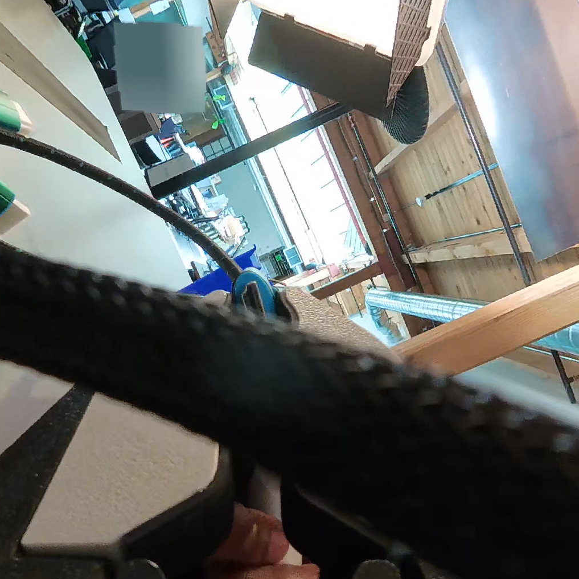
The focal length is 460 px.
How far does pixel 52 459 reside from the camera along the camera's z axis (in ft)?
0.23

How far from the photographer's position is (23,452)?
7.1 cm

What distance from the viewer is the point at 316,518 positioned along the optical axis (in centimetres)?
6.9

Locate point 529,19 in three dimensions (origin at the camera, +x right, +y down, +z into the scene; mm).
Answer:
(1002, -1124, 2153)

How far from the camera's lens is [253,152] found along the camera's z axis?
1.39 m

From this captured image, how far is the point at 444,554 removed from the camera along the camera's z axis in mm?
38

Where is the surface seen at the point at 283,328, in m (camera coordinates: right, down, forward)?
(-0.001, 0.004, 0.046)

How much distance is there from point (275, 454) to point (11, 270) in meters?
0.03

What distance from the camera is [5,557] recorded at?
0.183 feet

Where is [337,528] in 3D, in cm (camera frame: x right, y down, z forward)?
(0.7, 3.6, 6.6)

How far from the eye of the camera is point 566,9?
214.4 centimetres

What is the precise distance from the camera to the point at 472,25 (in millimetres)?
2195

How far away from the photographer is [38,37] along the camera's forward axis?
423 mm
